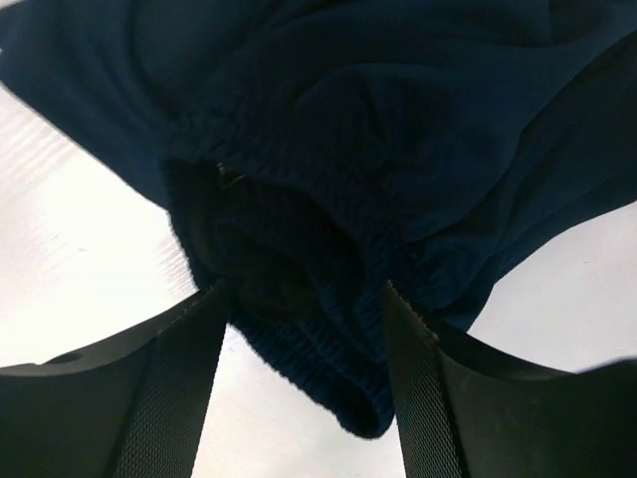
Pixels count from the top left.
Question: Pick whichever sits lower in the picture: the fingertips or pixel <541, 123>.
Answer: The fingertips are lower in the picture.

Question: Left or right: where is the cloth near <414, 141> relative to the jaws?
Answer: The answer is right.

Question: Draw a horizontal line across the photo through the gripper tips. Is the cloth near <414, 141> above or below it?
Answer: The cloth near <414, 141> appears above the gripper tips in the photo.

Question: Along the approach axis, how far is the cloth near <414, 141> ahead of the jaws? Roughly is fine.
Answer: 0.06 meters more.

